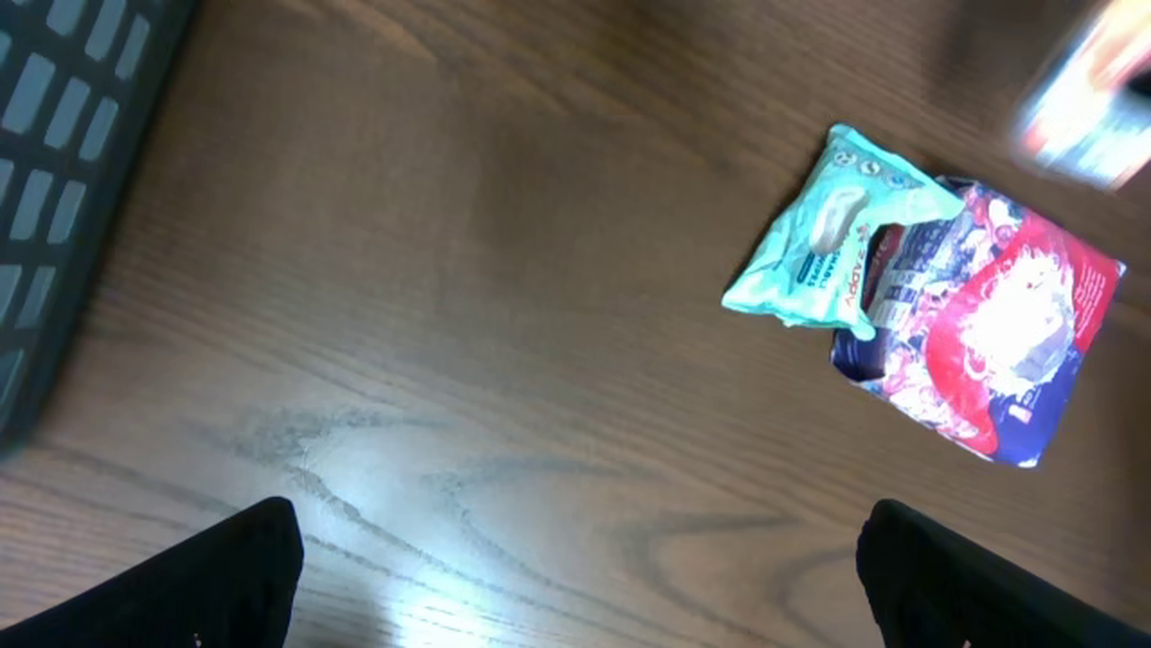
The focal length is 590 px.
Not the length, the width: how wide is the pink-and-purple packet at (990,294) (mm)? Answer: 132 millimeters
